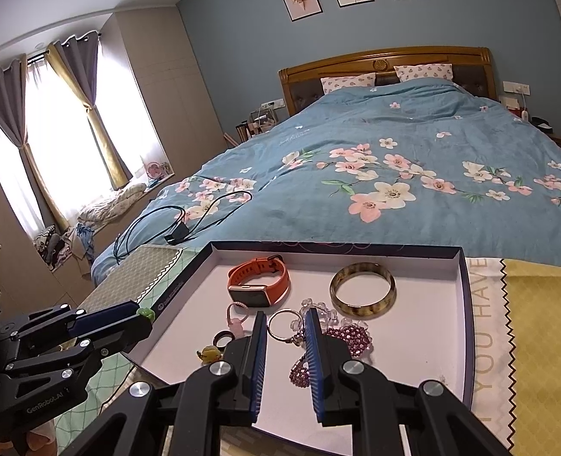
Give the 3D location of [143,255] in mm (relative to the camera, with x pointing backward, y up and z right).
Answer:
(-446, -47, -258)

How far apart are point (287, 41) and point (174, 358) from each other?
250.2 cm

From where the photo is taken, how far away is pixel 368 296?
22.5 centimetres

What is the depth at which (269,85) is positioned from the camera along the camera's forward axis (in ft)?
7.517

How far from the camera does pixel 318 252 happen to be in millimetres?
273

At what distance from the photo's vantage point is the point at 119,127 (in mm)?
2111

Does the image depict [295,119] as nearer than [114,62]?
Yes

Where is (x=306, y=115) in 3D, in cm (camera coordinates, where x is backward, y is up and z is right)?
(-161.0, 73.6, 16.8)

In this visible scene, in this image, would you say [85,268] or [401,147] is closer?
[401,147]

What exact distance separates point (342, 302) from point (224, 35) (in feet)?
9.423

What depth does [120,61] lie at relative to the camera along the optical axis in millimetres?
1809

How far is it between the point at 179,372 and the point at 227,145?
9.785 ft

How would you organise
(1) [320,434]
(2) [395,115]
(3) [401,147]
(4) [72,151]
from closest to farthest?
(1) [320,434], (3) [401,147], (2) [395,115], (4) [72,151]

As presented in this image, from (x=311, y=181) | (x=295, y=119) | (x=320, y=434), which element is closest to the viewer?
(x=320, y=434)

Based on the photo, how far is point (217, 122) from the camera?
9.132 feet

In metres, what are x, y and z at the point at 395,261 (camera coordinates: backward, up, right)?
(-0.234, -0.030, 0.111)

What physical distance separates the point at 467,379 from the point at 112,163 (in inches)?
106.46

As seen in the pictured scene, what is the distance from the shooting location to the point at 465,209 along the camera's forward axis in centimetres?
40.1

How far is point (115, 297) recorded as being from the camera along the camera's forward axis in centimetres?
35.5

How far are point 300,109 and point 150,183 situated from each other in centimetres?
153.9

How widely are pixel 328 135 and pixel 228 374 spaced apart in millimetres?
934

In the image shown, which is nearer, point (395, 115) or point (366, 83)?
point (395, 115)

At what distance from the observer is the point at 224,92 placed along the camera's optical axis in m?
2.548
